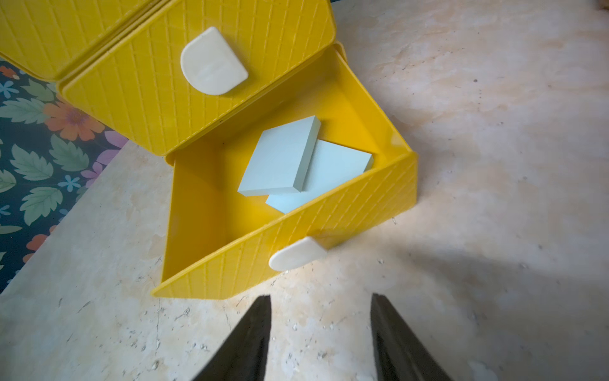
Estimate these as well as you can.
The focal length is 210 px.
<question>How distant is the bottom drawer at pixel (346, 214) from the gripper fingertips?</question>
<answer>0.058 m</answer>
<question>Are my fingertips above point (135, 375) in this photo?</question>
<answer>yes</answer>
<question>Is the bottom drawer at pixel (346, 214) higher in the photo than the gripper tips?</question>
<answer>yes</answer>
